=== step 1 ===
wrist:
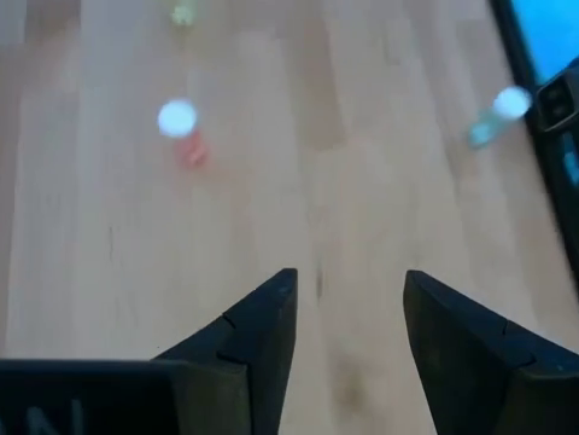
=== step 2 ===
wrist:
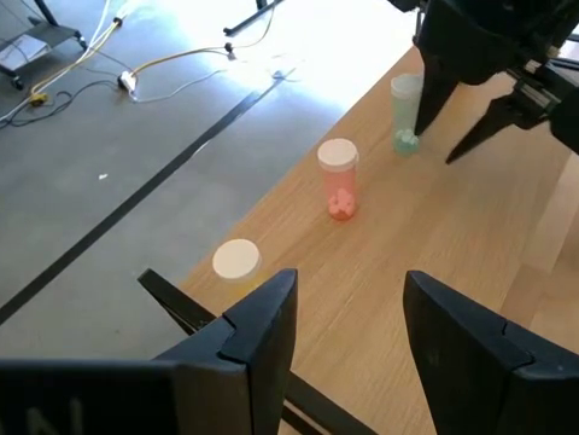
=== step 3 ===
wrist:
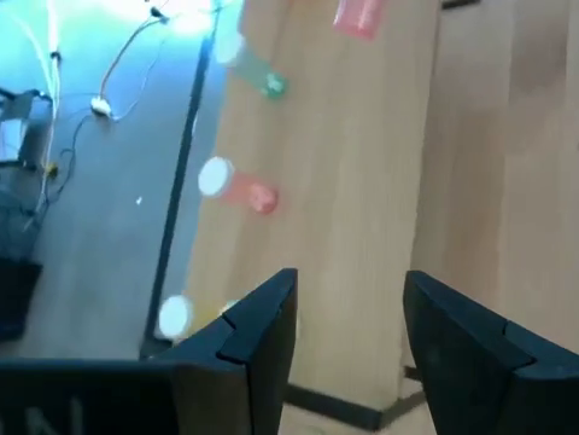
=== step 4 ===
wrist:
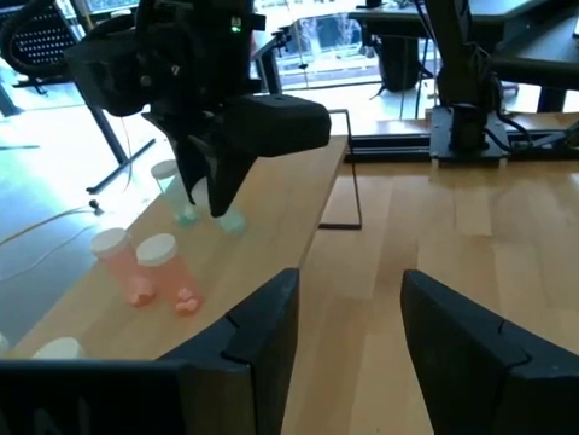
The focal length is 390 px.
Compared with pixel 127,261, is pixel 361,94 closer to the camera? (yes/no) no
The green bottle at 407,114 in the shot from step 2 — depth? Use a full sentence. The distance from the camera to the green bottle at 407,114 in the shot from step 2 is 32.1 cm.
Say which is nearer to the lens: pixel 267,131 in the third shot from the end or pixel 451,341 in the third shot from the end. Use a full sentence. Of pixel 267,131 in the third shot from the end and pixel 451,341 in the third shot from the end, the one in front from the camera's view is pixel 451,341 in the third shot from the end.
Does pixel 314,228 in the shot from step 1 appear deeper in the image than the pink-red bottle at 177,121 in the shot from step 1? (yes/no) yes
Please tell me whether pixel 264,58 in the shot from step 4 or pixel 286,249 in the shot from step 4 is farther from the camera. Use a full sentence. Comparing pixel 286,249 in the shot from step 4 and pixel 264,58 in the shot from step 4, the more distant object is pixel 264,58 in the shot from step 4.
